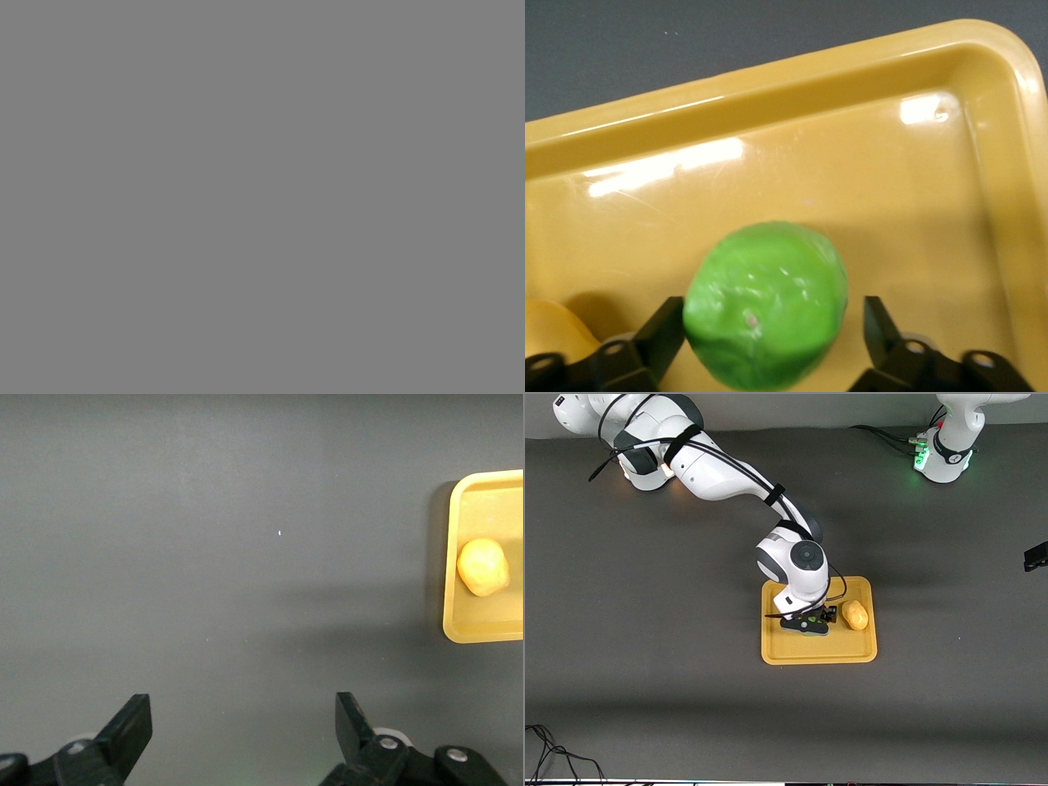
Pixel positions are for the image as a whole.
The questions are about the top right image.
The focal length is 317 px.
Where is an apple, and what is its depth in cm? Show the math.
Pixel: (767, 314)
Edges: (699, 268), (831, 343)
Span in the image = √((831 - 699)² + (343 - 268)²) = 152 px
Actual span ≈ 6.0 cm
Depth = focal length · actual span / span in the image = 317 · 6.0 / 152 = 12.5 cm
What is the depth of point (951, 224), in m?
0.18
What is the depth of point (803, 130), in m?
0.18
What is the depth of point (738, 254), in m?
0.12
